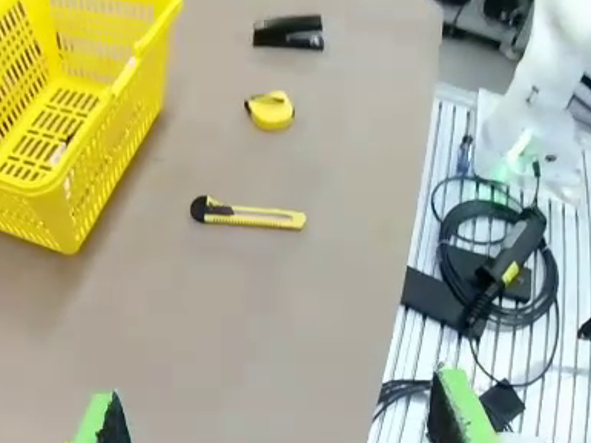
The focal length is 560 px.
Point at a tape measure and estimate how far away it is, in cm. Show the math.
Location: (270, 109)
Opposite edges: (251, 117), (292, 106)
Size in pixels = √((292 − 251)² + (117 − 106)²) = 42 px
True size ≈ 6.3 cm
Depth = focal length × true size / size in pixels = 560 × 6.3 / 42 = 84.0 cm
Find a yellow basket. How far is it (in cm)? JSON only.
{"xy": [25, 120], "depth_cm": 76.8}
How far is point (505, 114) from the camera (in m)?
0.91
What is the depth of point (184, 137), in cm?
77.6
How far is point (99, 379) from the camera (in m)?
0.58
